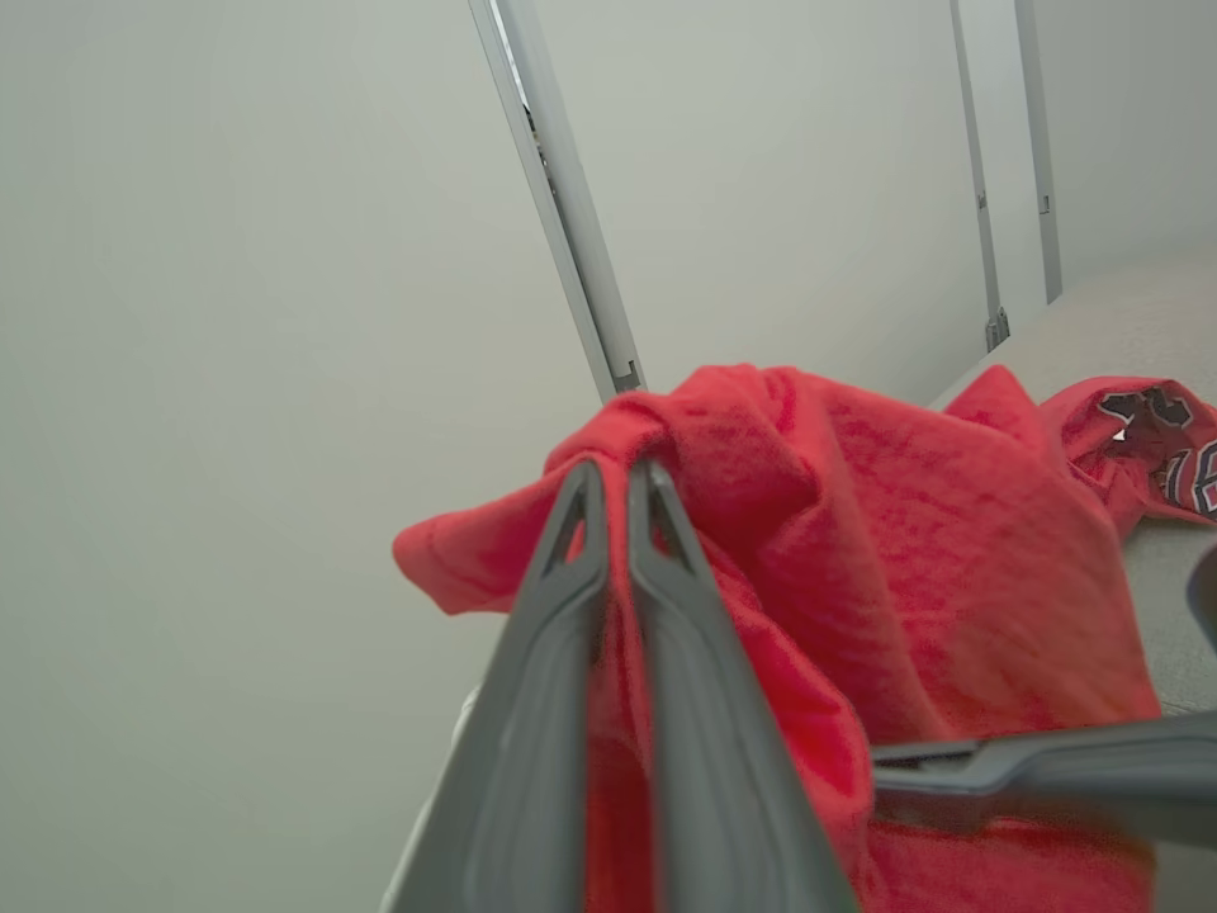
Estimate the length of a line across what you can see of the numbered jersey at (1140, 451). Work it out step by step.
Real size ≈ 9.4 cm
Edges: (1133, 377), (1147, 516)
Size in the image = √((1147 - 1133)² + (516 - 377)²) = 140 px
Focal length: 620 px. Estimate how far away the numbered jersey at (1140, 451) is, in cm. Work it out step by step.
Distance from the camera = focal length · real size / size in the image = 620 · 9.4 / 140 = 41.6 cm
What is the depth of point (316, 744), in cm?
57.5
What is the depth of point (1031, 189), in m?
1.26
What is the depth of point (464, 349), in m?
0.64
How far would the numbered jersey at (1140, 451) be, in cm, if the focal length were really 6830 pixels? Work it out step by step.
Distance from the camera = focal length · real size / size in the image = 6830 · 9.4 / 140 = 458.6 cm
